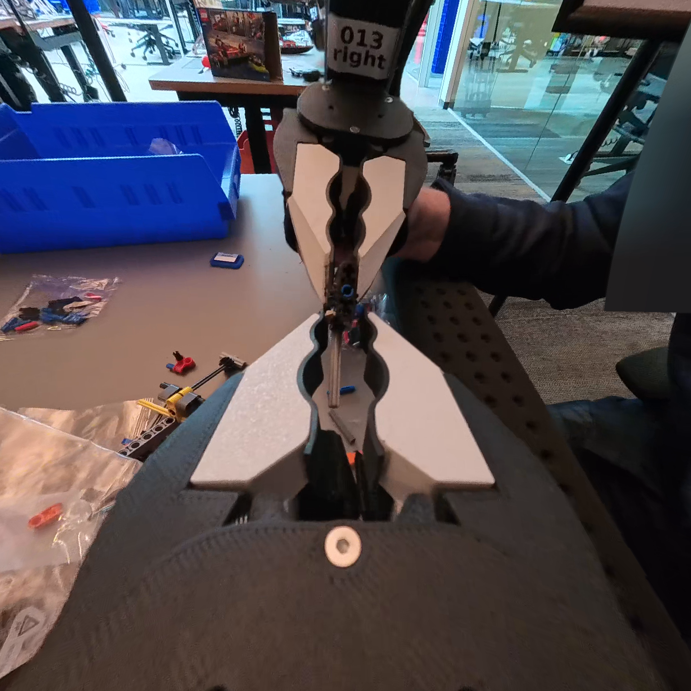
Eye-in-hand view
Between the point at x=501, y=78 and the point at x=196, y=45, what's the distance, in centimetres? Digits only.
=> 345.3
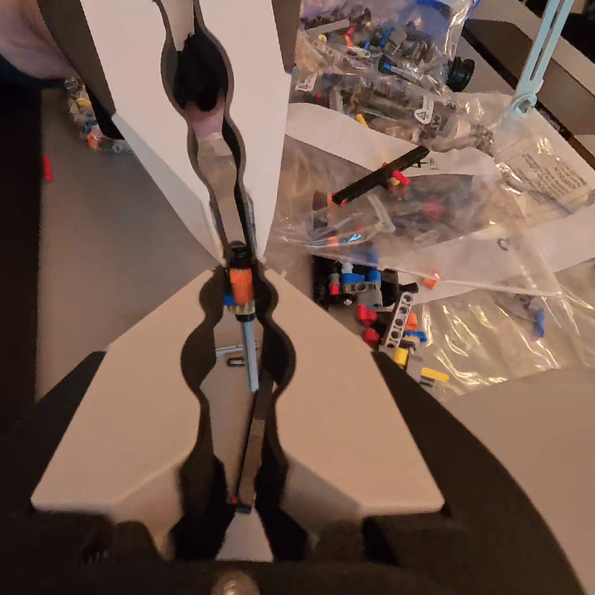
Between the point at x=266, y=367 and the point at x=16, y=353, what's the distance, in centimetres? Digits only.
=> 14.8
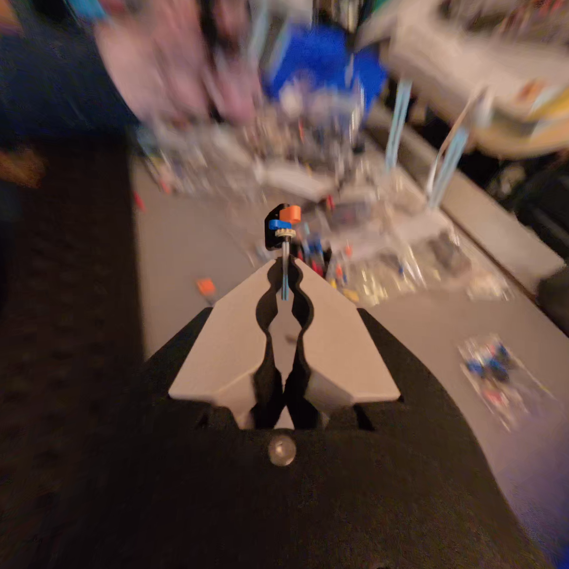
Between the point at x=84, y=382 and the point at x=360, y=479, what's the distance, in centimetres? Digits only.
=> 20.4
